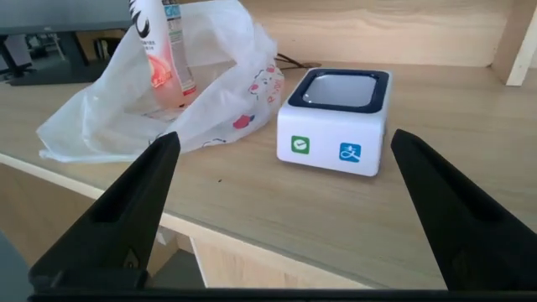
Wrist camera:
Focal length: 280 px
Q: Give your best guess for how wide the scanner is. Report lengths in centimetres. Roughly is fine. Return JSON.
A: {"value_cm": 10}
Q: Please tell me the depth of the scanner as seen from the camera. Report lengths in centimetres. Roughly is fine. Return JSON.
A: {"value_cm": 25}
